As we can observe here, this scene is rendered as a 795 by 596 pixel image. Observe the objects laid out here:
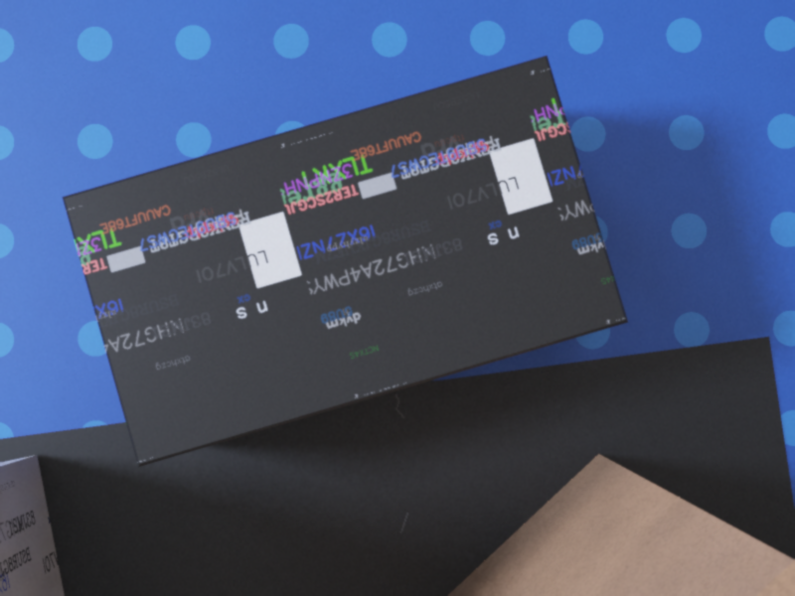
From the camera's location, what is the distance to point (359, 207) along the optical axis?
0.921ft

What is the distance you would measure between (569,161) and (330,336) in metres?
0.08

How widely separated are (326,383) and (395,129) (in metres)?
0.07

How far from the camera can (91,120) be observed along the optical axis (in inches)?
13.76

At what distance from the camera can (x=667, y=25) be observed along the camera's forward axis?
35.1 centimetres

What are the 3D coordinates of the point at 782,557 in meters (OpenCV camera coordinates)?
(0.063, 0.043, 0.179)

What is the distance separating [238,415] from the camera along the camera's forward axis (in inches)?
10.96

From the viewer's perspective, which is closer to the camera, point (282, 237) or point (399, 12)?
point (282, 237)

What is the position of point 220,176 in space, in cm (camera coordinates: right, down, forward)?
(-4.6, -3.2, 28.1)

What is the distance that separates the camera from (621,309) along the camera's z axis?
279 mm

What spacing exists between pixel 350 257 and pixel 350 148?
0.093 ft

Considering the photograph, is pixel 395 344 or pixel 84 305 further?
pixel 84 305

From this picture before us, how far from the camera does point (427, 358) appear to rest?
0.28 m

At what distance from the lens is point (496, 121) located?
0.924 ft

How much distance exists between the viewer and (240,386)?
279mm

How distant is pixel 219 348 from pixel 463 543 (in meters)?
0.11

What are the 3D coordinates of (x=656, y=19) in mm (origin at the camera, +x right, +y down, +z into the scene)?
(84, -90, 351)

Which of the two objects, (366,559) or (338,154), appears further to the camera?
(366,559)

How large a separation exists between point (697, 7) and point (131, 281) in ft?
0.66

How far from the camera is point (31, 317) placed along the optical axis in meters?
0.35

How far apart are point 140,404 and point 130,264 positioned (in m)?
0.04
